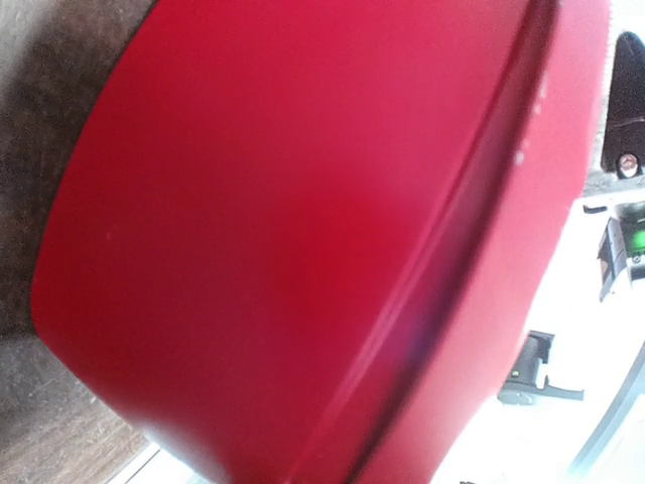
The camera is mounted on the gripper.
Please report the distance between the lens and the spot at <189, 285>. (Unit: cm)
Roughly 4.1 cm from the viewpoint.
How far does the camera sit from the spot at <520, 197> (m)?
Roughly 0.037 m.
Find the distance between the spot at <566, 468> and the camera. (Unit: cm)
Estimated at 69.1 cm.
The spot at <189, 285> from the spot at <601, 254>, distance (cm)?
Around 29.9 cm, point to point.
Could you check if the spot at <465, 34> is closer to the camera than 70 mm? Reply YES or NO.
YES
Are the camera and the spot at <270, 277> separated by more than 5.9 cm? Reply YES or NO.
NO
